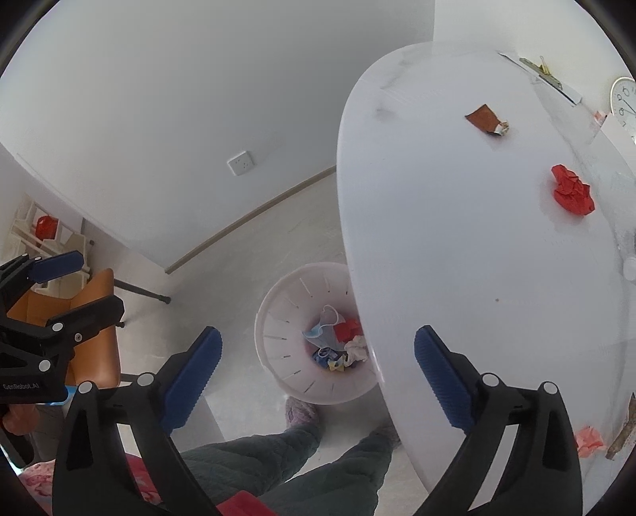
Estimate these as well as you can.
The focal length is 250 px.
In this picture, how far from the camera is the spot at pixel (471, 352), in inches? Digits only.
6.3
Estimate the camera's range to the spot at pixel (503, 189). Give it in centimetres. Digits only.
21.0
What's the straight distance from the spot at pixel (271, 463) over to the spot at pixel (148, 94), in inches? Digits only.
40.4
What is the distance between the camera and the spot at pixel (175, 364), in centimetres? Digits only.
7.5
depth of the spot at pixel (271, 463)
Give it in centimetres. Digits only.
39.9
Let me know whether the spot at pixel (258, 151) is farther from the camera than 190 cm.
No
